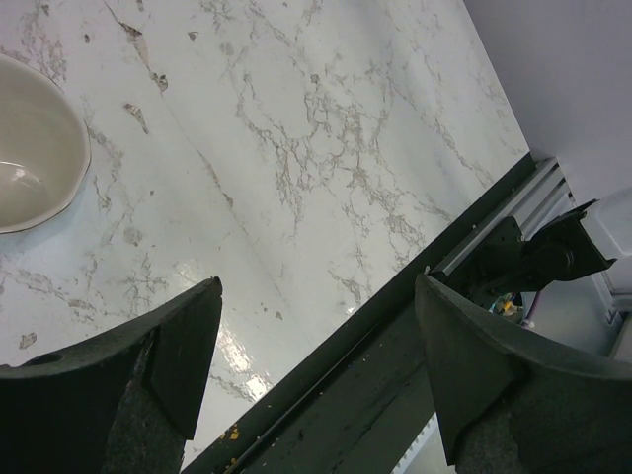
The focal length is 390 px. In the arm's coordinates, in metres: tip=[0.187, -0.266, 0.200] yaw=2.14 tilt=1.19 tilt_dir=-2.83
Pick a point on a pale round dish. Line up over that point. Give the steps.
Pale round dish: pixel (44, 142)
Going straight down, the gripper lands at: (190, 310)
Offset right in the picture ≈ -0.106 m
Offset up in the picture ≈ 0.090 m
Picture right, in the arm's axes = (cos(yaw), sin(yaw)) = (cos(2.14), sin(2.14)) = (-0.539, 0.842)
Picture up, in the arm's axes = (-sin(yaw), cos(yaw)) = (-0.842, -0.539)
Move = offset right × picture right + offset up × picture up = -0.106 × (-0.539, 0.842) + 0.090 × (-0.842, -0.539) = (-0.019, -0.138) m
New position = tip + move = (0.187, -0.266) + (-0.019, -0.138) = (0.168, -0.404) m
Distance to move = √((-0.019)² + (-0.138)²) = 0.139 m
Lined up to begin with (within 0.02 m)? 0.139 ≥ 0.02, so no
